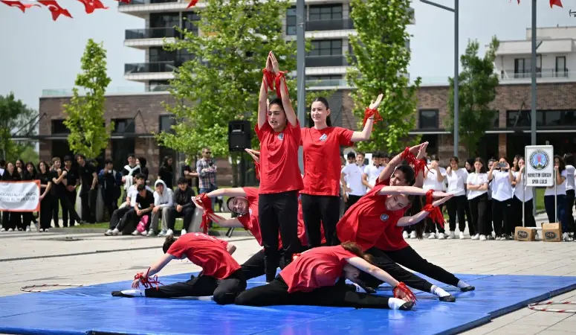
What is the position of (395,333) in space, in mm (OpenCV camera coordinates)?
(891, 1367, 7270)

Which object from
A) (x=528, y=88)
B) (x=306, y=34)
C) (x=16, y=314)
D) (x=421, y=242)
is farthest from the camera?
(x=306, y=34)

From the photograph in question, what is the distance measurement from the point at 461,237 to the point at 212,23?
2232cm

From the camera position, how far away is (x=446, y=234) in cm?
2089

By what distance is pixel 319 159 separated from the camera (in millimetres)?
10031

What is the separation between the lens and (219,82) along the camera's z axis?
39.5 m

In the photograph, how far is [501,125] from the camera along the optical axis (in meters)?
58.6

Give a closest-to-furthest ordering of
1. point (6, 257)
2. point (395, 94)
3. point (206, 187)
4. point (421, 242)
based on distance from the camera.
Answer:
point (6, 257) < point (421, 242) < point (206, 187) < point (395, 94)

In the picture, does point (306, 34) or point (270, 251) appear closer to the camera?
point (270, 251)

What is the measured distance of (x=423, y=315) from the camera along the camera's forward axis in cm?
829

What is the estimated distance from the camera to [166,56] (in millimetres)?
75438

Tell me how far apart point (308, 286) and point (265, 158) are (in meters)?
1.67

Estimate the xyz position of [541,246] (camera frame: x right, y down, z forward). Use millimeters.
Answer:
(5126, 1601, 17781)

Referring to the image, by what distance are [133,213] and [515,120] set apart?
135 feet

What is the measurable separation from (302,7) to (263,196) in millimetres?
10311

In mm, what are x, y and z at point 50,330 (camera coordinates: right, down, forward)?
(-2036, 1397, 7527)

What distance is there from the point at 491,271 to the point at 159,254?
640 cm

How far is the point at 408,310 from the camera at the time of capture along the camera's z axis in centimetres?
858

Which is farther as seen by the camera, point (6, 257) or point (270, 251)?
point (6, 257)

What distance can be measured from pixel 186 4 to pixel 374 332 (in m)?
66.1

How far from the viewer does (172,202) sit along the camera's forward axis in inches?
834

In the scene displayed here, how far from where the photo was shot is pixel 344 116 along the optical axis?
60500 millimetres

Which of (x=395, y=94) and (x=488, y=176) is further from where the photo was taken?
(x=395, y=94)
